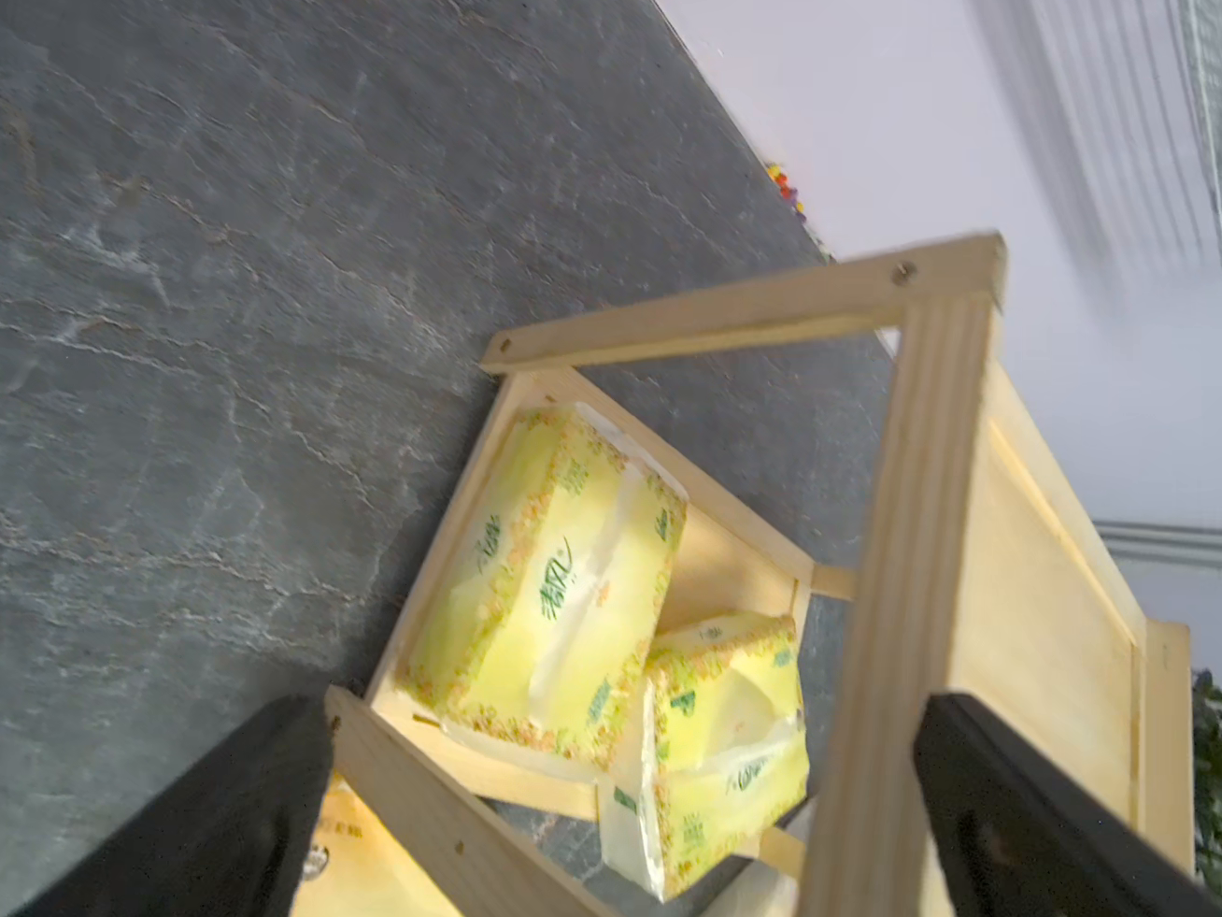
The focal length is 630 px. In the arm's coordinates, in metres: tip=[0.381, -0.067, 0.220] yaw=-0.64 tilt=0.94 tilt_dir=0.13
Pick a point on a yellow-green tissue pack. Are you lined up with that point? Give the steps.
Yellow-green tissue pack: pixel (525, 661)
Spot straight below the gripper: (242, 567)
Gap right in the image ≈ 0.087 m
Gap up in the image ≈ -0.038 m
Image right, in the arm's axes = (cos(yaw), sin(yaw)) = (cos(-0.64), sin(-0.64)) = (0.802, -0.597)
Image up, in the arm's axes = (-sin(yaw), cos(yaw)) = (0.597, 0.802)
Move = gap right × image right + gap up × image up = 0.087 × (0.802, -0.597) + (-0.038) × (0.597, 0.802) = (0.047, -0.082) m
New position = tip + move = (0.381, -0.067) + (0.047, -0.082) = (0.428, -0.149) m
Distance to move = √(0.047² + (-0.082)²) = 0.095 m
Lined up (within 0.02 m)? 0.095 ≥ 0.02, so no
